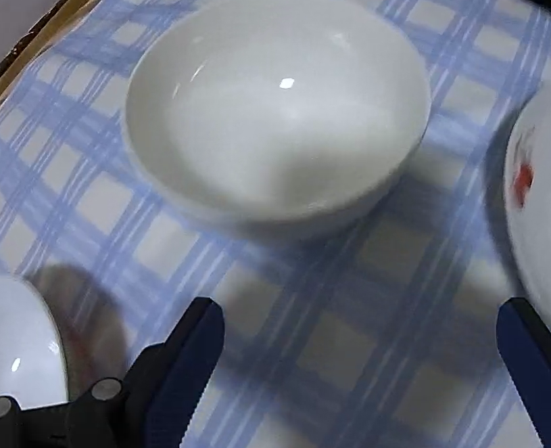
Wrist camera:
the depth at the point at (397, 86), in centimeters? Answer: 18.2 cm
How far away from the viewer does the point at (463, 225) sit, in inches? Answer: 7.5 in
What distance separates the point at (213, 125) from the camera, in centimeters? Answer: 22.3 cm
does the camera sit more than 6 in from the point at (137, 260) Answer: Yep
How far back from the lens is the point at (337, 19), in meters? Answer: 0.195 m
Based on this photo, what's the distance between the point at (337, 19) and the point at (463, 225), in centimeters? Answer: 12.4 cm
